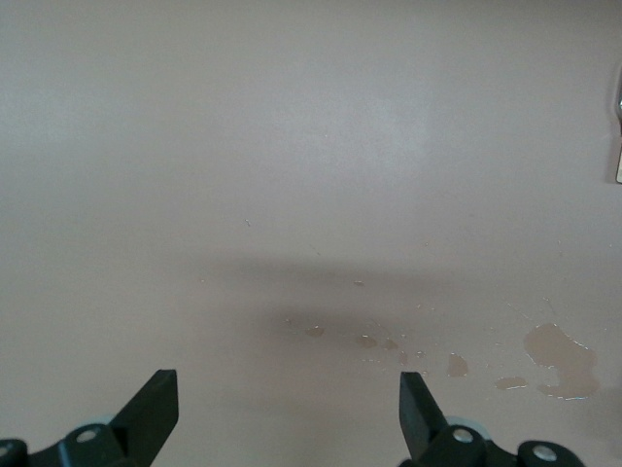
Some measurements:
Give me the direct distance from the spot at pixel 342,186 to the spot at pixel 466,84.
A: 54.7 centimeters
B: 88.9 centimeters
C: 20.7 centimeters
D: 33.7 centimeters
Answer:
C
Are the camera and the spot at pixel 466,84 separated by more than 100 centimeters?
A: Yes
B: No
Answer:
B
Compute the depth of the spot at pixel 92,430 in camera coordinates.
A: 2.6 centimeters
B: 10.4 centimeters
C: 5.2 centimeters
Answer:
B
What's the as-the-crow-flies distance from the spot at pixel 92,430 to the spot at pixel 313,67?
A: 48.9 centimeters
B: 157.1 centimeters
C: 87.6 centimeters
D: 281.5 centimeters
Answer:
A
